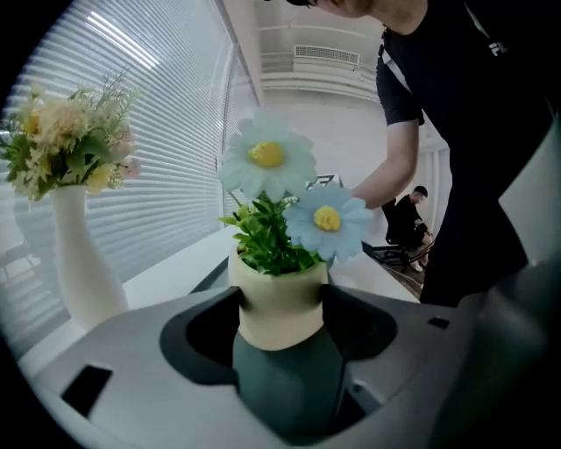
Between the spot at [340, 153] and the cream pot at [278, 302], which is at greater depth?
spot at [340, 153]

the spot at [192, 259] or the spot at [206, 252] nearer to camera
spot at [192, 259]

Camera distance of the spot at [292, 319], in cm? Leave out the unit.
7.9

